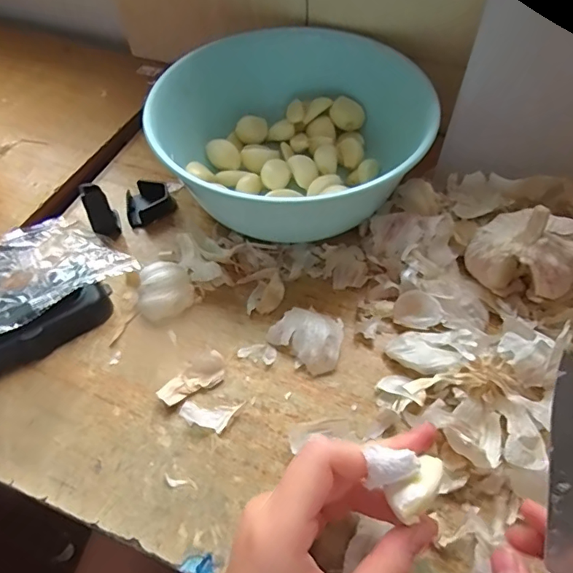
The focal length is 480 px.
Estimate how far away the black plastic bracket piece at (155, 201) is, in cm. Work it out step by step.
Endpoints: (126, 204), (177, 204)
Physical size ≈ 3.9 cm
Apparent size = 177 - 126 = 51 px
Distance from the camera = focal length × physical size / apparent size = 480 × 3.9 / 51 = 36.7 cm
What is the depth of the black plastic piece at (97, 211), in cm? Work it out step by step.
Endpoints: (91, 183), (112, 239)
Physical size ≈ 4.4 cm
Apparent size = √((112 - 91)² + (239 - 183)²) = 60 px
Distance from the camera = focal length × physical size / apparent size = 480 × 4.4 / 60 = 35.2 cm
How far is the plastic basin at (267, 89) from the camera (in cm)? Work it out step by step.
Endpoints: (142, 123), (440, 123)
Physical size ≈ 22.4 cm
Apparent size = 440 - 142 = 298 px
Distance from the camera = focal length × physical size / apparent size = 480 × 22.4 / 298 = 36.1 cm
